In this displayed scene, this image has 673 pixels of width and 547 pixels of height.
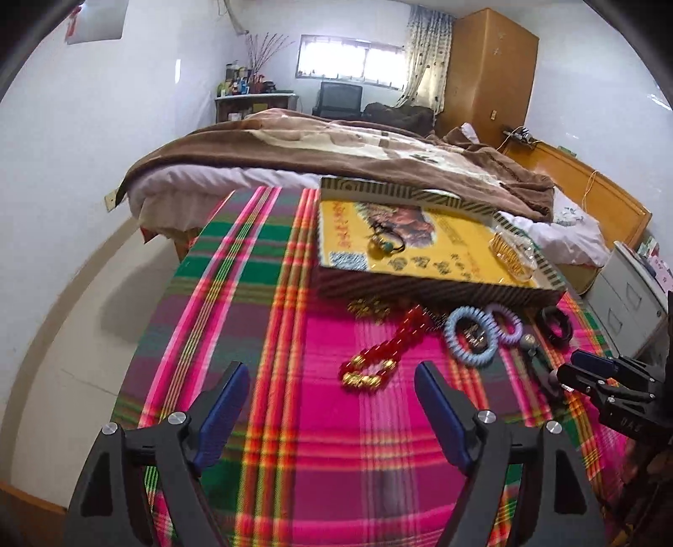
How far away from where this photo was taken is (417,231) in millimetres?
334

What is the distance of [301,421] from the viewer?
5.70 inches

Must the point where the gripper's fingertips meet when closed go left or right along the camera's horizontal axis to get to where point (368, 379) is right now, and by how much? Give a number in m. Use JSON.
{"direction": "right", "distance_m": 0.023}

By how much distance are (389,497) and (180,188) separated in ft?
2.25

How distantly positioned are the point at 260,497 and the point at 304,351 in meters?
0.11

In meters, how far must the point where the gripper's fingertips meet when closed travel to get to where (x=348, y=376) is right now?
0.04

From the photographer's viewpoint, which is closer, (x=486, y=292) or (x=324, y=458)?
(x=324, y=458)

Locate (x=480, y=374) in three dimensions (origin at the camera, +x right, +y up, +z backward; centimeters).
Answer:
(12.1, -6.6, -18.2)

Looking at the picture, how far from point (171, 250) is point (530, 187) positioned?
179.4 centimetres

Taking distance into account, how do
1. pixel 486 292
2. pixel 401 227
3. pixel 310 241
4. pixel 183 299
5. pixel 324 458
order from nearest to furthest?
pixel 324 458
pixel 183 299
pixel 486 292
pixel 310 241
pixel 401 227

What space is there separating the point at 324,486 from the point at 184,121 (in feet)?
7.16

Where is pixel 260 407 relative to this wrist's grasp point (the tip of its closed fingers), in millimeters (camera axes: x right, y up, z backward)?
(-46, -36, -17)

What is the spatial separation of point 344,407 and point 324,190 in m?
0.32

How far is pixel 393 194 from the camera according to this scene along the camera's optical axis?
0.39 metres

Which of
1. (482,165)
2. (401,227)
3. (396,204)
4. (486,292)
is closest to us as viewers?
(486,292)

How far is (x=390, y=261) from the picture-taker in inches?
10.70

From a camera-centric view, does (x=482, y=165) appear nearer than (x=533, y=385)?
No

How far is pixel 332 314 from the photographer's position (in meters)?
0.21

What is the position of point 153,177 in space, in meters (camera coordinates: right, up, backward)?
(-0.460, 0.300, -0.493)

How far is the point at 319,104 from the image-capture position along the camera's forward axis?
2.06m

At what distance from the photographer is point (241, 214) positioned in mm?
324

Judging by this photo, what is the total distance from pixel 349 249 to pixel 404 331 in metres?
0.12

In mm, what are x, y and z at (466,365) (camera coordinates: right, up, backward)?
(109, -58, -188)

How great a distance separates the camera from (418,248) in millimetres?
300

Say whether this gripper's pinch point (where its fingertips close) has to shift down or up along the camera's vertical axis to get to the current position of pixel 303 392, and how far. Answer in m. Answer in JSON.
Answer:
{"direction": "down", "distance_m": 0.029}

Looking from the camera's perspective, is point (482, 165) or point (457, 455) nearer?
point (457, 455)

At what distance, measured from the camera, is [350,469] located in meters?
0.12
